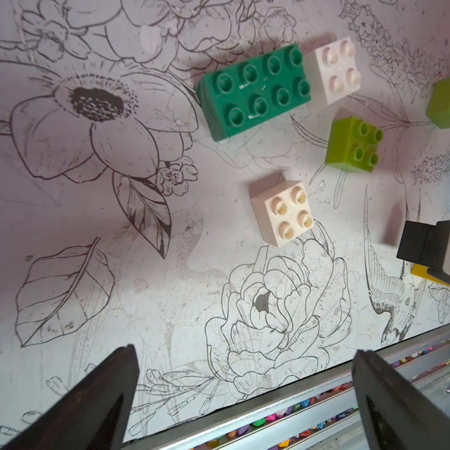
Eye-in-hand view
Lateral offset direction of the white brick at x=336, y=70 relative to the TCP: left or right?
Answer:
right
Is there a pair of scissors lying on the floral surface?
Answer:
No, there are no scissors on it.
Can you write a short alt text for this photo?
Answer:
Toy building bricks are scattered on a pale surface printed with black line drawings of flowers.
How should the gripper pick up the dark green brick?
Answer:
Grip it across its long sides.
